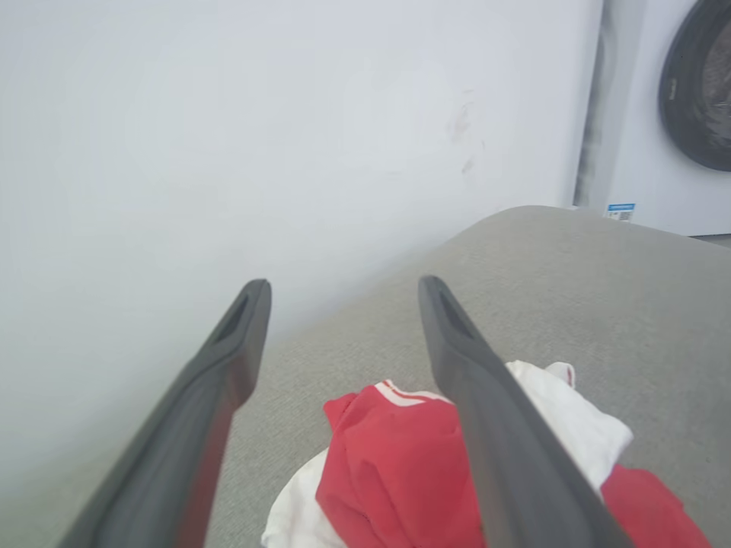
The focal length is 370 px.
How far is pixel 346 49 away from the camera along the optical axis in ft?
1.714

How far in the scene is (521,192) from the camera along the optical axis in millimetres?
955

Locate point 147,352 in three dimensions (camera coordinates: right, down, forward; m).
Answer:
(-0.291, 0.105, 0.492)

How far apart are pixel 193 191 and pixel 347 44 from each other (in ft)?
0.993

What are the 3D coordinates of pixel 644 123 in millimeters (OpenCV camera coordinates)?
(799, -431, 1033)

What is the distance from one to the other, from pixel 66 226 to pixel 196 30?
0.858 feet

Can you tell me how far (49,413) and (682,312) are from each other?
28.83 inches

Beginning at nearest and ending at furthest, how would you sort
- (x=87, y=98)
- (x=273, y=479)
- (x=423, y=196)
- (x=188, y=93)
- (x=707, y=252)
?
1. (x=273, y=479)
2. (x=87, y=98)
3. (x=188, y=93)
4. (x=707, y=252)
5. (x=423, y=196)

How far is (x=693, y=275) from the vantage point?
43.9cm

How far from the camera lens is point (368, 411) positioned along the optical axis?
27.8 cm

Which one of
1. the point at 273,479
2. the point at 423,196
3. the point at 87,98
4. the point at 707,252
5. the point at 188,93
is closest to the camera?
the point at 273,479

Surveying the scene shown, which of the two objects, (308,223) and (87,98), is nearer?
(87,98)

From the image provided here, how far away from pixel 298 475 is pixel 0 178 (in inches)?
15.67

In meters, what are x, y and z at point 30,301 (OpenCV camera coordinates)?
(-0.367, 0.030, 0.393)

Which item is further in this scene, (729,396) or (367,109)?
(367,109)

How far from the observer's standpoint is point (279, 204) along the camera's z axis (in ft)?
1.770

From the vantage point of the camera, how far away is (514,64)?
768 mm

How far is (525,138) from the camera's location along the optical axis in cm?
88.2

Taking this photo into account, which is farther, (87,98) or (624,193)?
(624,193)

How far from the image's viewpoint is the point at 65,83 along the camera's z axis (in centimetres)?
35.0

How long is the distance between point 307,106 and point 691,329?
1.711 feet

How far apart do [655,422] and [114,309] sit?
561mm

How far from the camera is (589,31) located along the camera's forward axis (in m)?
0.923
